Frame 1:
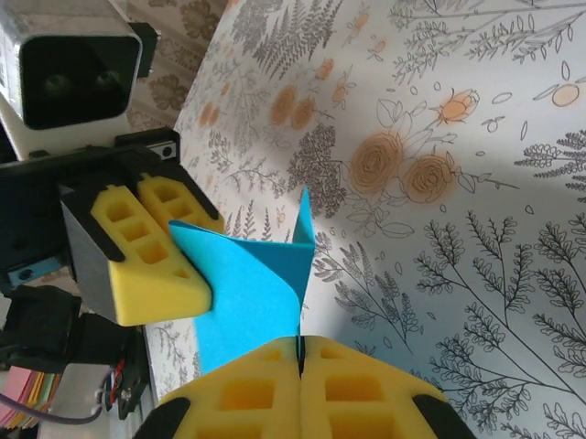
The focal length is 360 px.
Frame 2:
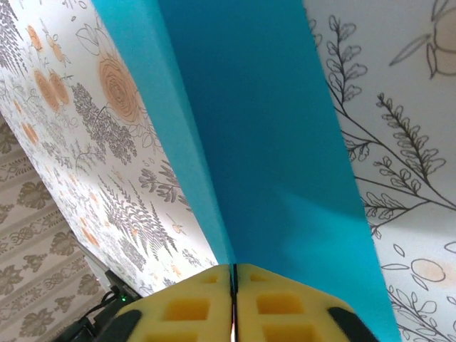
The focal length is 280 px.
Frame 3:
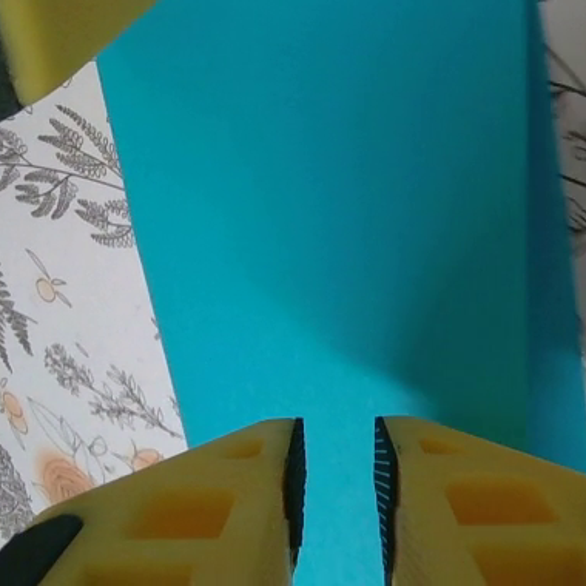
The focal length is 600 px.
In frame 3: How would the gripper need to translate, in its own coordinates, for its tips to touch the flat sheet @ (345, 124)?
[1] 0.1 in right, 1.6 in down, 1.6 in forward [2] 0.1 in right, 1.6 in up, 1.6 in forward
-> 2
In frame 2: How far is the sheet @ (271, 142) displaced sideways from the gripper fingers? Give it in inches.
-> 0.5 in right
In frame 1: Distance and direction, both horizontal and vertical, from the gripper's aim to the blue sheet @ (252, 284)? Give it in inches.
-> 0.6 in left, 0.1 in up
